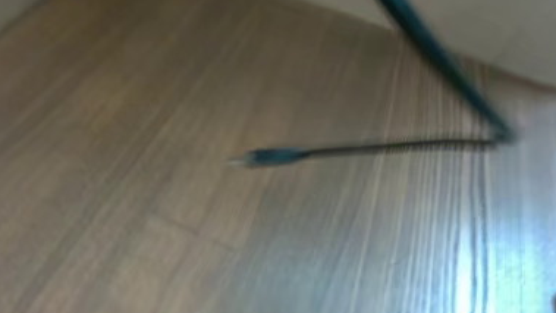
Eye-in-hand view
What's the camera's distance to the surface at 524,157? Reply in plain English. Answer: The distance between the lens and the surface at 524,157 is 654 mm.
Give the depth of the surface at 434,200 relative to the camera. Reply in plain English. Answer: The surface at 434,200 appears at a camera distance of 571 mm.
How far into the scene is the surface at 236,157, counting from the camera? Reply in plain English. Answer: Looking through the camera, the surface at 236,157 is about 551 mm away.
Which is further off, the surface at 383,166 or the surface at 242,204? Reply in plain English. Answer: Checking the surface at 383,166 against the surface at 242,204, the farther from the camera turns out to be the surface at 383,166.
